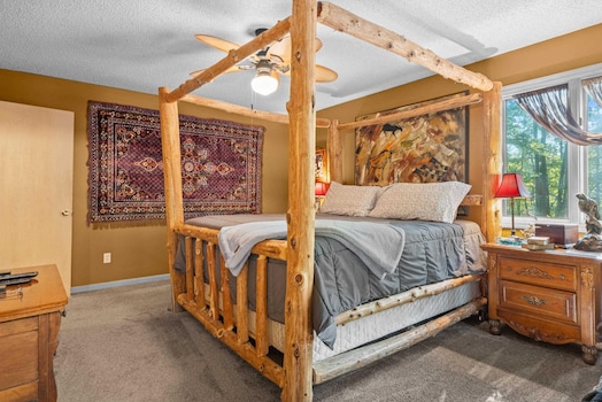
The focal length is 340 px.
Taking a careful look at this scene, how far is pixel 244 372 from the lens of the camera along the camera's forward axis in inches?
83.1

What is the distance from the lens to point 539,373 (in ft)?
6.52

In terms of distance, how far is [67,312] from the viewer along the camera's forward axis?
127 inches

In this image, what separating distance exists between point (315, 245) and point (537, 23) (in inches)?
96.5

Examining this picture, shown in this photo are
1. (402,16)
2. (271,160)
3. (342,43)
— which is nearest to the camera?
(402,16)

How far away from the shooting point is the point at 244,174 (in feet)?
16.5

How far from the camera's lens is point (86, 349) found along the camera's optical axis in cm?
248

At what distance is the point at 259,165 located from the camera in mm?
5186

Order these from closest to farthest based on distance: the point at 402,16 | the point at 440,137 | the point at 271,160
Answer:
1. the point at 402,16
2. the point at 440,137
3. the point at 271,160

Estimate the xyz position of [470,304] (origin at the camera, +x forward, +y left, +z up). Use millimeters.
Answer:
(2709, -1383, -847)

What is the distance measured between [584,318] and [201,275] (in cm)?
269

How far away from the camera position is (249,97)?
4.54m

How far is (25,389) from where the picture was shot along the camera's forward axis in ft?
4.41

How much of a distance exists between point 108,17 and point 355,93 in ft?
9.05

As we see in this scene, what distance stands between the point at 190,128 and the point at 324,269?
344 centimetres

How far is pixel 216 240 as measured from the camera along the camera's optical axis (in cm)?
239

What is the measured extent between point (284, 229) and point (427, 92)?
257 cm

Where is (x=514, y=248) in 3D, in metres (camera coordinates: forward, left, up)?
(2.45, -1.58, -0.35)

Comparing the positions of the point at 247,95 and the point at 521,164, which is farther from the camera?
the point at 247,95

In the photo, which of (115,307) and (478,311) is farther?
(115,307)

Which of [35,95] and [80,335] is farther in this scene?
[35,95]

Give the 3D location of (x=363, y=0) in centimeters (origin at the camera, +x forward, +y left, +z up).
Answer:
(226, -42, 134)

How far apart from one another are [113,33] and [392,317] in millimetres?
3031
